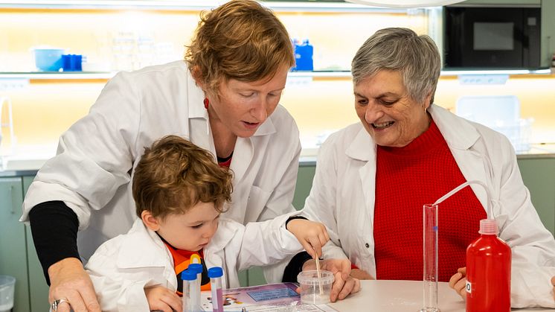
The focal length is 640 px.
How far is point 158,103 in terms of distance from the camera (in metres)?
1.77

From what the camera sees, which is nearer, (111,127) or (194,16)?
(111,127)

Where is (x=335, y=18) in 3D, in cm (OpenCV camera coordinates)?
(41, -95, 447)

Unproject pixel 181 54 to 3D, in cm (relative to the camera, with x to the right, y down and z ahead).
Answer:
(-63, -66, 419)

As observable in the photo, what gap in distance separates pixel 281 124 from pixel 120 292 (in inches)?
29.5

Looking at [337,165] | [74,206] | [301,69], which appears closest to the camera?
[74,206]

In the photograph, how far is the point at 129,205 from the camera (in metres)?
1.82

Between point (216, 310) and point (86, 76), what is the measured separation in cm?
286

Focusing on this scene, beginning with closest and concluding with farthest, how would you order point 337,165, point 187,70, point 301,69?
point 187,70 → point 337,165 → point 301,69

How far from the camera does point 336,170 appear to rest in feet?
7.22

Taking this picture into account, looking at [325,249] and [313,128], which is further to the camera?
[313,128]

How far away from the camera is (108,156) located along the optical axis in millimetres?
1654

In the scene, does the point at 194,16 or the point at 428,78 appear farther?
the point at 194,16

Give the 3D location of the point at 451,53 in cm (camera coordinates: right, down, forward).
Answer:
(113, -66, 419)

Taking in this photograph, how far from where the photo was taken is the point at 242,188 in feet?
6.18

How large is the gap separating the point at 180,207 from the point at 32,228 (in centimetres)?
35

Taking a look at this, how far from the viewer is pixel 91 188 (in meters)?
1.62

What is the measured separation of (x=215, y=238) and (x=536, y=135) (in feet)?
11.9

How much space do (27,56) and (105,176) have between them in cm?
279

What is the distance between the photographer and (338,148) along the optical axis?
2227 mm

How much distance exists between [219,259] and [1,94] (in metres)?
2.88

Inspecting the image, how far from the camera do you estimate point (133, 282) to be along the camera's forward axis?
4.80ft

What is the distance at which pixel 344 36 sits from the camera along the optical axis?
177 inches
